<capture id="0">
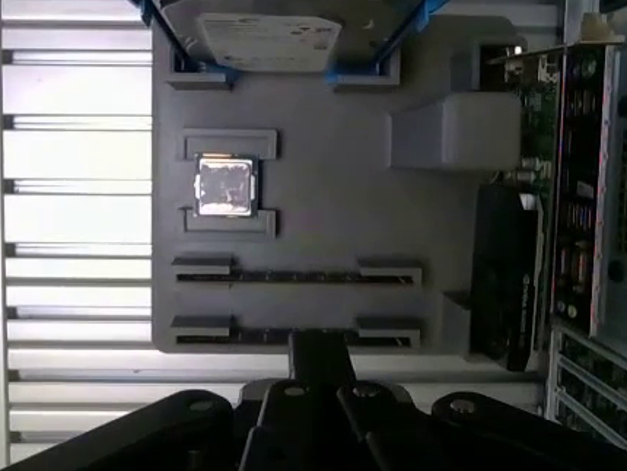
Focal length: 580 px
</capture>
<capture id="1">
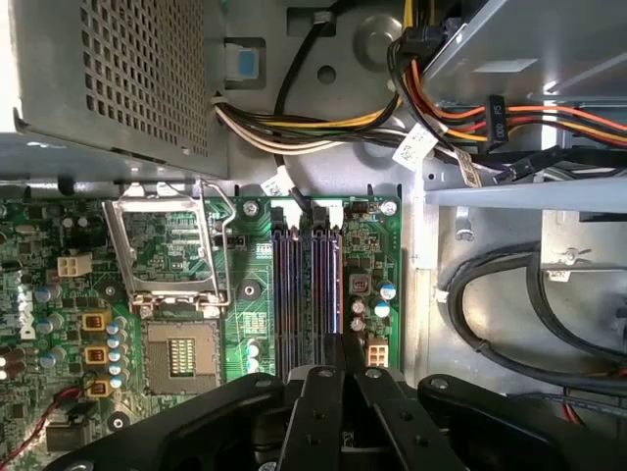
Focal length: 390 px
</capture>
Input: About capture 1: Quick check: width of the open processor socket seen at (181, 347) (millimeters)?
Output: 41 mm
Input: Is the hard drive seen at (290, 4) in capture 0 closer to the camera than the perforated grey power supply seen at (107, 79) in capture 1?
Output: no
